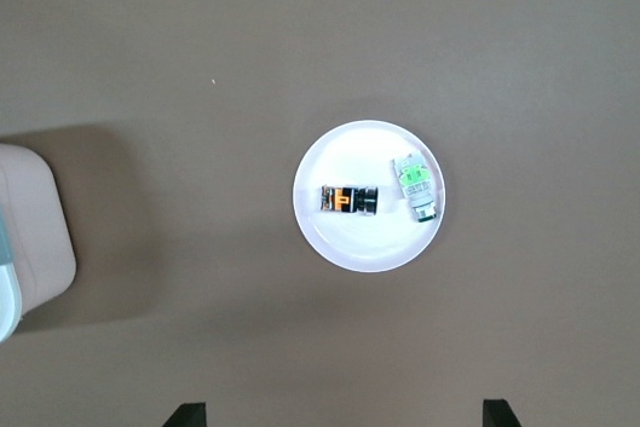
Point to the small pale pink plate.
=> (x=367, y=252)
